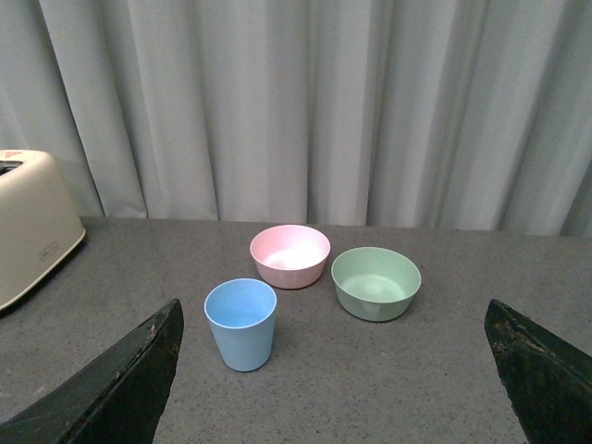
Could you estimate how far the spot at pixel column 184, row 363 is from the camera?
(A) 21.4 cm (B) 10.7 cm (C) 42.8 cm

(C) 42.8 cm

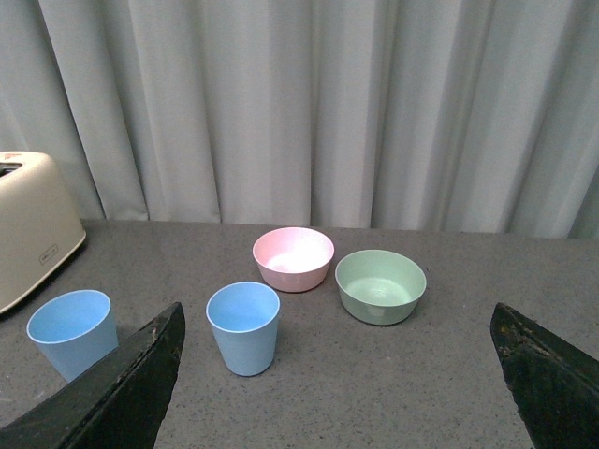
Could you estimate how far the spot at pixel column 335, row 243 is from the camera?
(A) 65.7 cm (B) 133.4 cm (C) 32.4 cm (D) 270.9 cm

(A) 65.7 cm

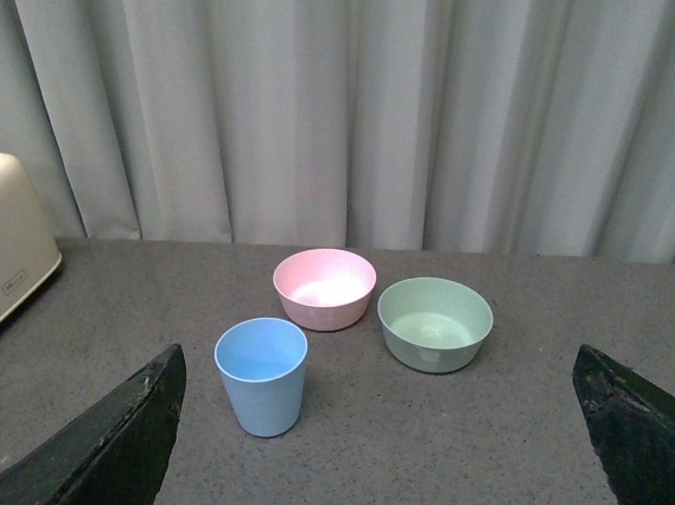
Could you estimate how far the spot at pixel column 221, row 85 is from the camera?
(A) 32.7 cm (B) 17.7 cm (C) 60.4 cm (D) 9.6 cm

(C) 60.4 cm

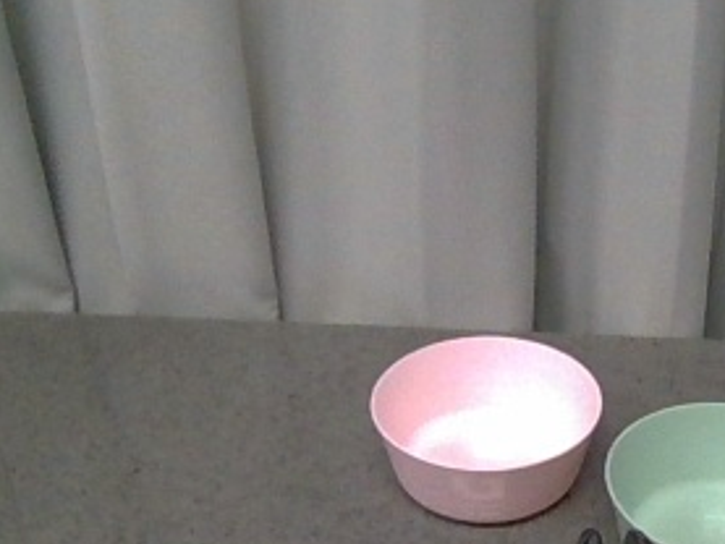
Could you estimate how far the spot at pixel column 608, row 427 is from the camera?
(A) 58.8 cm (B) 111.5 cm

(A) 58.8 cm

